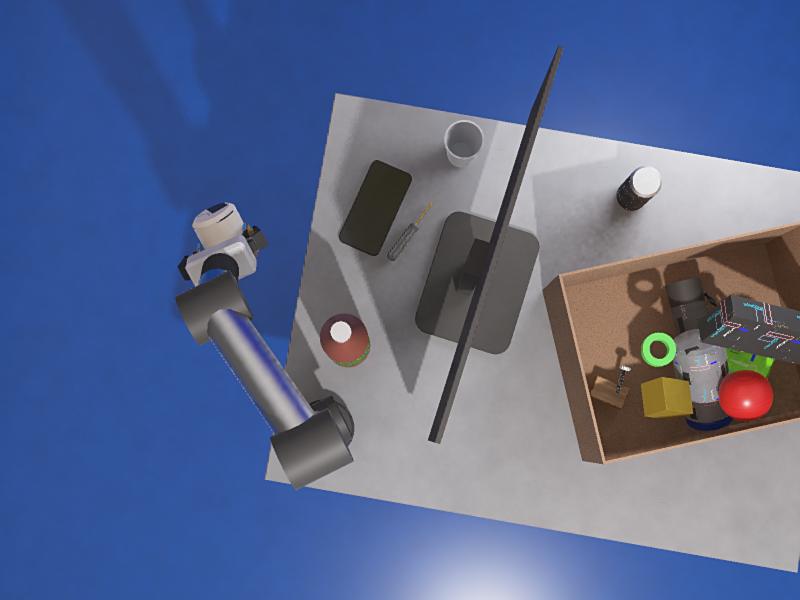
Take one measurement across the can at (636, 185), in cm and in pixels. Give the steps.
True size: about 4.9 cm
Opposite edges: (628, 177), (649, 199)
Size in the image = sqrt((649 - 628)^2 + (199 - 177)^2) = 30 px
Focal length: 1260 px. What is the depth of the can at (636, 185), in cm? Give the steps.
Distance from the camera = focal length * true size / size in the image = 1260 * 4.9 / 30 = 205.8 cm
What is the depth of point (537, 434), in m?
2.15
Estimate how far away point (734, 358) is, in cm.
209.9
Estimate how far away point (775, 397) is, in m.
2.16
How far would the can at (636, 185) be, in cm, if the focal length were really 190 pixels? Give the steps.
Distance from the camera = focal length * true size / size in the image = 190 * 4.9 / 30 = 31.0 cm
